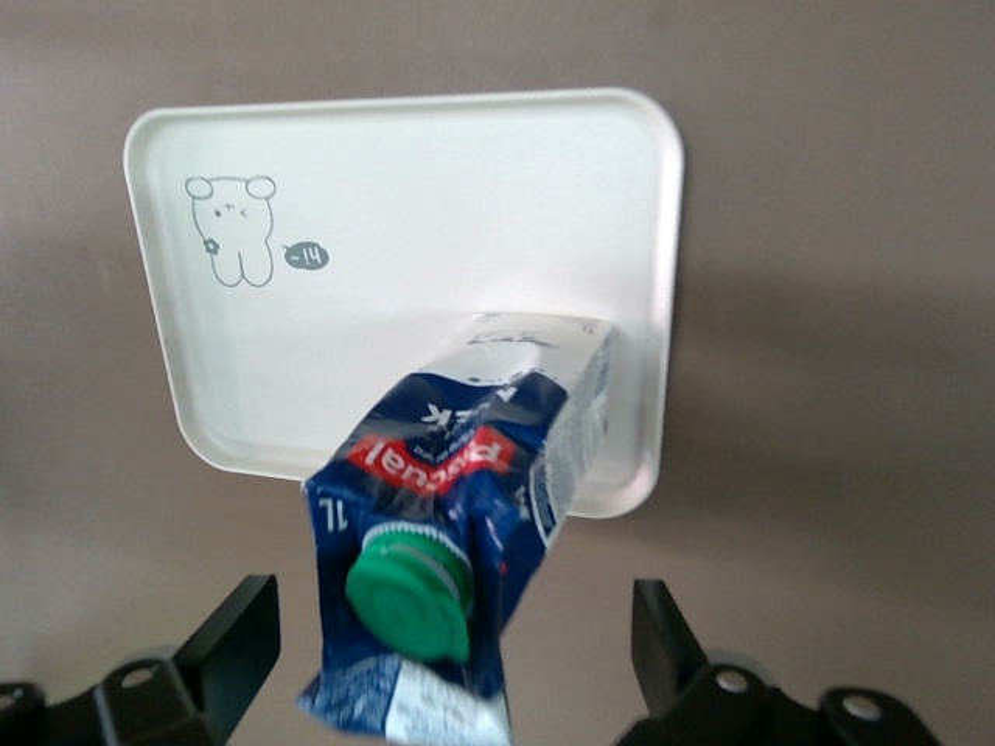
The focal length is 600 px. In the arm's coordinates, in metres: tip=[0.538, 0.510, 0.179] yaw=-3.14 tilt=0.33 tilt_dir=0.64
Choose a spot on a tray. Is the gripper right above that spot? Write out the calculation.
Tray: pixel (404, 233)
Going straight down, the gripper lands at: (461, 594)
Gap right in the image ~ -0.088 m
Gap up in the image ~ 0.081 m
Image right, in the arm's axes = (cos(yaw), sin(yaw)) = (cos(-3.14), sin(-3.14)) = (-1.000, -0.002)
Image up, in the arm's axes = (-sin(yaw), cos(yaw)) = (0.002, -1.000)
Move = gap right * image right + gap up * image up = -0.088 * (-1.000, -0.002) + 0.081 * (0.002, -1.000) = (0.088, -0.081) m
Target = tip + move = (0.538, 0.510) + (0.088, -0.081) = (0.626, 0.429) m
Length of the move = sqrt(0.088**2 + (-0.081)**2) = 0.120 m
Lined up (within 0.02 m)? 0.120 >= 0.02, so no
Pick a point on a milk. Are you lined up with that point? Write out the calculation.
Milk: pixel (467, 467)
Going straight down, the gripper lands at: (461, 594)
Gap right in the image ~ 0.000 m
Gap up in the image ~ 0.034 m
Image right, in the arm's axes = (cos(yaw), sin(yaw)) = (cos(-3.14), sin(-3.14)) = (-1.000, -0.002)
Image up, in the arm's axes = (-sin(yaw), cos(yaw)) = (0.002, -1.000)
Move = gap right * image right + gap up * image up = 0.000 * (-1.000, -0.002) + 0.034 * (0.002, -1.000) = (0.000, -0.034) m
Target = tip + move = (0.538, 0.510) + (0.000, -0.034) = (0.538, 0.476) m
Length of the move = sqrt(0.000**2 + (-0.034)**2) = 0.034 m
Lined up (within 0.02 m)? 0.034 >= 0.02, so no
